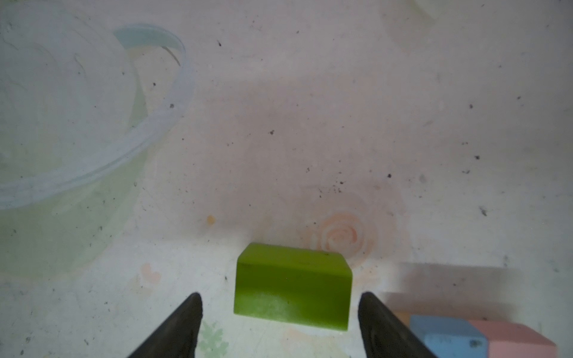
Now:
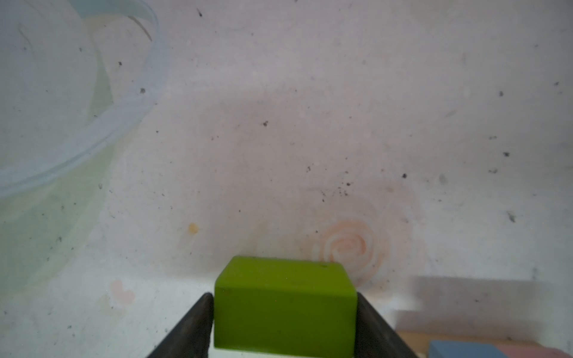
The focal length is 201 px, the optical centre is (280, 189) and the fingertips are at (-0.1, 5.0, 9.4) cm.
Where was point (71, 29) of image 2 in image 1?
[116, 58]
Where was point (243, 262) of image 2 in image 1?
[258, 246]
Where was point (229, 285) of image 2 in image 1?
[249, 261]
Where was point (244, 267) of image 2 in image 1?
[260, 250]
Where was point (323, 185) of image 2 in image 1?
[320, 183]
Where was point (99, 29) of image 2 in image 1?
[139, 57]
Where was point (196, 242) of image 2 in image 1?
[213, 231]
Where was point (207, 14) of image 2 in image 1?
[226, 44]
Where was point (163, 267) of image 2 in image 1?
[185, 252]
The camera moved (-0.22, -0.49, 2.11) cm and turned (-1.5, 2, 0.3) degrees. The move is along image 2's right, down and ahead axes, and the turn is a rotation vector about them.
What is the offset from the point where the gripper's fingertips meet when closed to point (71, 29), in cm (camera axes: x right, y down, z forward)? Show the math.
Same point in image 1: (116, 58)
Lens distortion: small
Without the rotation = (116, 58) rotated by (1.5, -2, -0.3) degrees = (100, 47)
Disparity in x = 100 − 71 = 29 px
Pixels from centre = 100 − 280 = -180 px
Depth = (focal length × move right − pixels from centre × move ahead) ÷ disparity = (201 × (-0.22) − (-180) × 2.11) ÷ 29 = (-44.22 − (-379.8)) ÷ 29 = 335.58 ÷ 29 = 11.6 cm
Right of the camera ≈ -12.0 cm
Down from the camera ≈ -8.7 cm
From the fingertips = (right, down, depth) − fingertips = (-12.0, -8.7, 11.6) − (-0.1, 5.0, 9.4) = (-11.9, -13.7, 2.2) cm
Between the fingers? no
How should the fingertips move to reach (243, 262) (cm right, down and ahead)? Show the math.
Same point in image 1: (258, 246)
Lens distortion: small
Without the rotation = (258, 246) rotated by (1.5, -2, -0.3) degrees = (251, 241)
Disparity in y = 241 − 262 = -21 px
Pixels from centre = 241 − 189 = 52 px
Depth = (focal length × move down − pixels from centre × move ahead) ÷ disparity = (201 × (-0.49) − 52 × 2.11) ÷ (-21) = (-98.49 − 109.72) ÷ (-21) = -208.21 ÷ (-21) = 9.9 cm
Right of the camera ≈ -1.8 cm
Down from the camera ≈ 3.4 cm
From the fingertips = (right, down, depth) − fingertips = (-1.8, 3.4, 9.9) − (-0.1, 5.0, 9.4) = (-1.7, -1.6, 0.5) cm
Between the fingers? maybe
